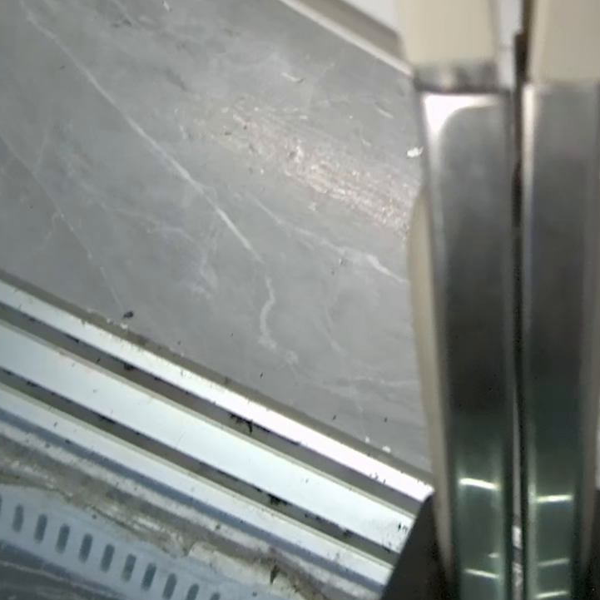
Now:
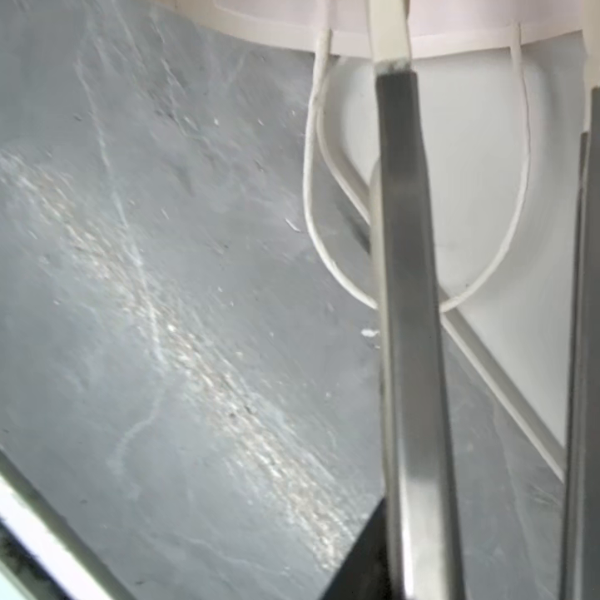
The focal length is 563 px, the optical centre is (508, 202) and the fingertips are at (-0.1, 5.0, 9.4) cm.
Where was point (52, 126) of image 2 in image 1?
[50, 85]
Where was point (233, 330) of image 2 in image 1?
[293, 204]
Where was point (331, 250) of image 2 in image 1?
[336, 88]
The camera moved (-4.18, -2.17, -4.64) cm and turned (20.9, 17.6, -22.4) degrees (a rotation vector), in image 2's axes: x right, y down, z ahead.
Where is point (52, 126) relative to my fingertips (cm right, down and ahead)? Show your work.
Same point in image 1: (50, 85)
Lens distortion: small
Without the rotation = (50, 85) rotated by (-20.9, -17.6, 22.4) degrees = (-206, 34)
Disparity in x = -206 − 52 = -258 px
Pixels from centre = -206 − 508 = -714 px
Depth = (focal length × move right − pixels from centre × move ahead) ÷ disparity = (563 × (-4.18) − (-714) × (-4.64)) ÷ (-258) = (-2353.34 − 3312.96) ÷ (-258) = -5666.3 ÷ (-258) = 22.0 cm
Right of the camera ≈ -18.0 cm
Down from the camera ≈ -2.8 cm
From the fingertips = (right, down, depth) − fingertips = (-18.0, -2.8, 22.0) − (-0.1, 5.0, 9.4) = (-17.9, -7.8, 12.6) cm
Between the fingers? no
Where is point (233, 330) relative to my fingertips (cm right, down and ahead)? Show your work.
Same point in image 1: (293, 204)
Lens distortion: small
Without the rotation = (293, 204) rotated by (-20.9, -17.6, 22.4) degrees = (22, 290)
Disparity in x = 22 − 233 = -211 px
Pixels from centre = 22 − 508 = -486 px
Depth = (focal length × move right − pixels from centre × move ahead) ÷ disparity = (563 × (-4.18) − (-486) × (-4.64)) ÷ (-211) = (-2353.34 − 2255.04) ÷ (-211) = -4608.38 ÷ (-211) = 21.8 cm
Right of the camera ≈ -10.8 cm
Down from the camera ≈ 4.7 cm
From the fingertips = (right, down, depth) − fingertips = (-10.8, 4.7, 21.8) − (-0.1, 5.0, 9.4) = (-10.7, -0.3, 12.4) cm
Between the fingers? no
